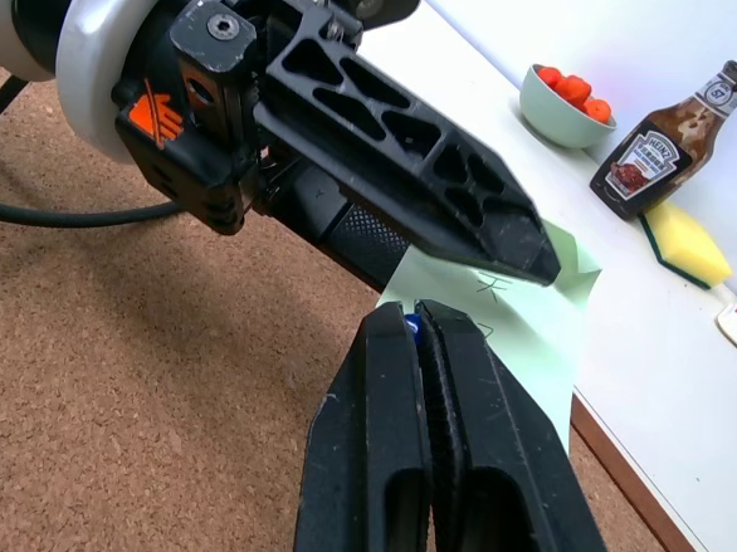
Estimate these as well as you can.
How far is pixel x=132, y=76 from me, looking through this camera?
(1) 24.0 cm (2) 11.0 cm
(2) 11.0 cm
From the viewpoint of this shot, is pixel x=411, y=331 under 3.4 cm away?
(1) Yes (2) No
(2) No
How far is pixel x=637, y=494 located from pixel x=227, y=74?
(1) 17.1 cm (2) 26.5 cm
(2) 26.5 cm
How much farther than pixel x=227, y=74 is pixel x=650, y=450 from the camera?
(1) 20.3 cm (2) 29.9 cm (3) 9.3 cm (4) 13.7 cm
(1) 20.3 cm
